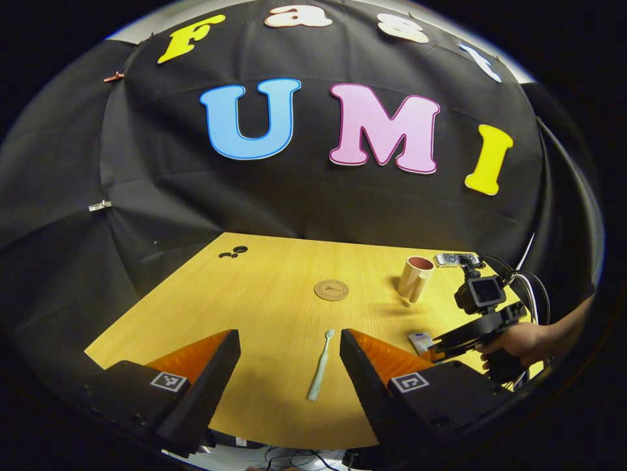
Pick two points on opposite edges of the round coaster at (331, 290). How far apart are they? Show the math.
True size ≈ 8.7 cm
Edges: (314, 290), (349, 290)
Size in pixels = 349 - 314 = 35 px
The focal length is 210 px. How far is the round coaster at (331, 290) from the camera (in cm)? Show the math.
Depth = focal length × true size / size in pixels = 210 × 8.7 / 35 = 52.2 cm
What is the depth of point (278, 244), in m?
0.752
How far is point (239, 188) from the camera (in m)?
0.694
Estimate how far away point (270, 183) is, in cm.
66.8
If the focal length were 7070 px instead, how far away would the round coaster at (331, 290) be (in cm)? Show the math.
Depth = focal length × true size / size in pixels = 7070 × 8.7 / 35 = 1757.4 cm
